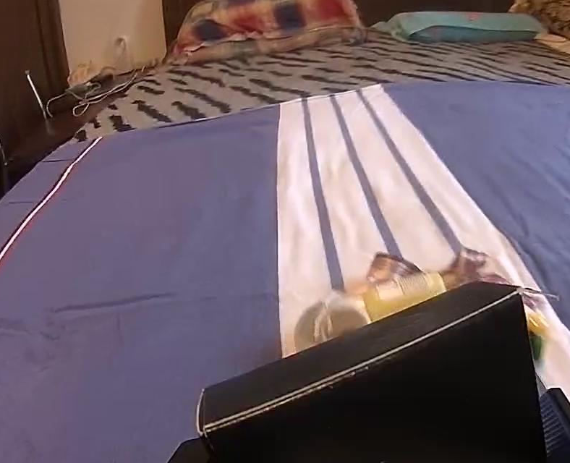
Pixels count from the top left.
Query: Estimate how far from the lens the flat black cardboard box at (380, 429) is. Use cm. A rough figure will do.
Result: 8
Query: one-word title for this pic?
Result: Bedroom
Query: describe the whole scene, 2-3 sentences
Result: A blue cloth with white stripes is spread over a bed that has a dark-striped grey sheet. A plaid pillow and a teal one lie at the far end, with some cables on a dark surface to the left. A black box fills the near part of the view, with a pale yellow item and some other clutter just behind it.
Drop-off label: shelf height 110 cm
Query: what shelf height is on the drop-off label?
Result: 110 cm
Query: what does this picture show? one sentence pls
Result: A black box with pale edging is in the foreground over a bed, with a few small items partly hidden behind it.
